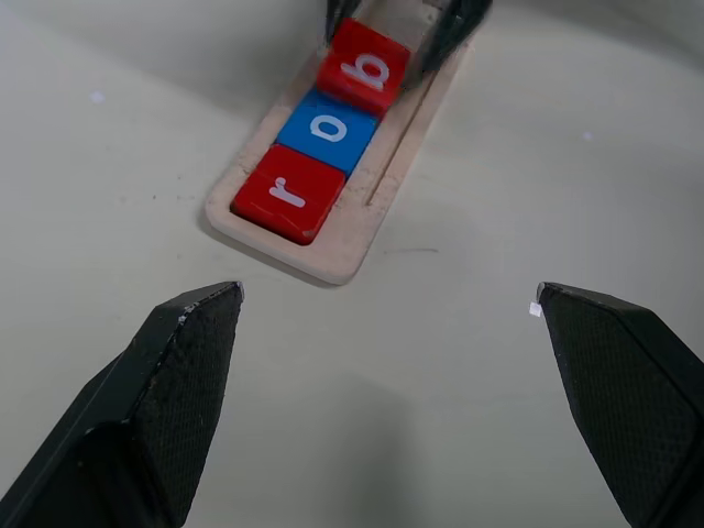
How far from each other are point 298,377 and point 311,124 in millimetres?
96

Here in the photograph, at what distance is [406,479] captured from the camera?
0.410ft

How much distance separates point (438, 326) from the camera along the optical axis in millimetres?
148

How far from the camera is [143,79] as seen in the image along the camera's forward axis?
6.96 inches

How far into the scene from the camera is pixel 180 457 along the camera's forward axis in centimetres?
6.8

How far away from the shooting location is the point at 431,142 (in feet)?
0.594

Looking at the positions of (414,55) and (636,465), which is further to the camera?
(414,55)

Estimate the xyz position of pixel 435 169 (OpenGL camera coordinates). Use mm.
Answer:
(34, 39, -176)

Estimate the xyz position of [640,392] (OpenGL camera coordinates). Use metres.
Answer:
(0.045, -0.020, -0.067)

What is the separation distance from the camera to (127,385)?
2.38 inches

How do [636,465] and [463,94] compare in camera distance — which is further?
[463,94]

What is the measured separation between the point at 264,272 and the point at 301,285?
14 mm

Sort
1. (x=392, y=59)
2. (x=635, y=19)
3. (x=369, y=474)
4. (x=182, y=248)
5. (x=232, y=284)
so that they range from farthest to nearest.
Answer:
(x=635, y=19) > (x=392, y=59) > (x=182, y=248) > (x=369, y=474) > (x=232, y=284)

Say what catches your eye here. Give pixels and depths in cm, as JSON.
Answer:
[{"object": "long pale wooden tray", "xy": [342, 243], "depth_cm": 15.5}]

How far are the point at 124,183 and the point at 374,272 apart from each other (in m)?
0.096

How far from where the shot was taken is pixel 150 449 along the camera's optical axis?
0.198 ft

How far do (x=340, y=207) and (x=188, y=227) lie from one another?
54 mm

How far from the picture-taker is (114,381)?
0.202 feet
